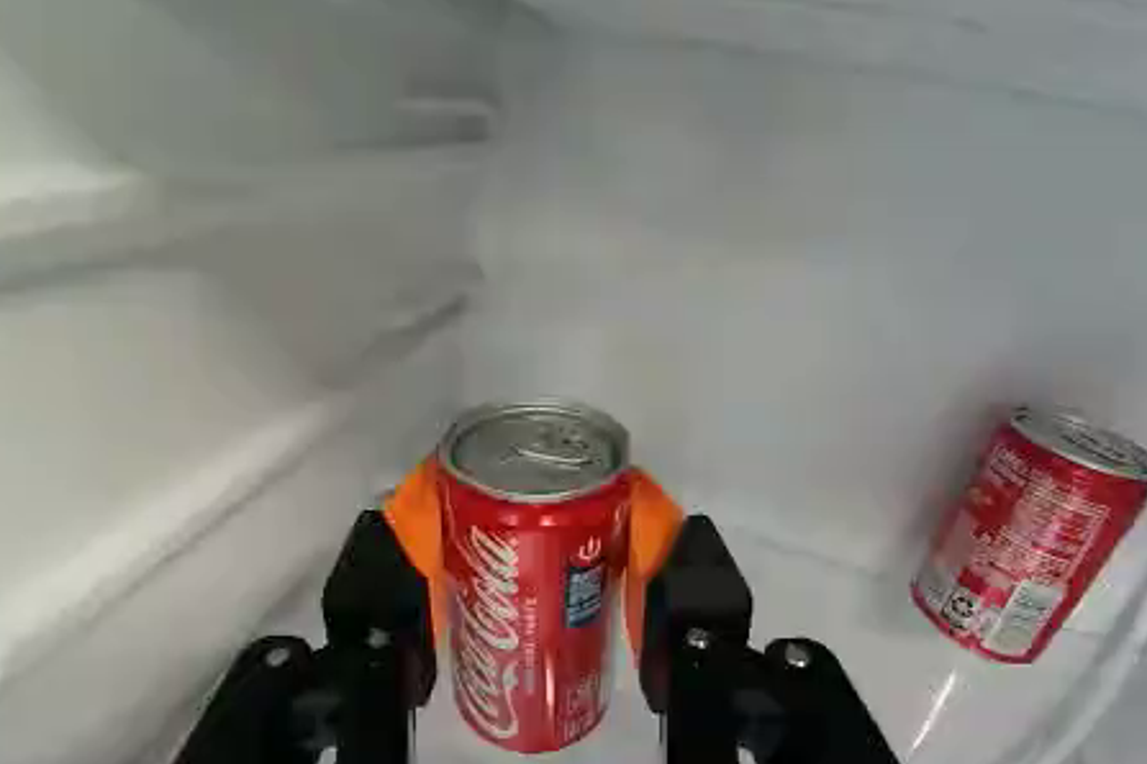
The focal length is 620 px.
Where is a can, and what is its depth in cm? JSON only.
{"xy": [1058, 490], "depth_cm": 23.9}
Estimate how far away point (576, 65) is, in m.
0.29
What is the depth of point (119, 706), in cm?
16.3
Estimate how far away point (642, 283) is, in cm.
31.5
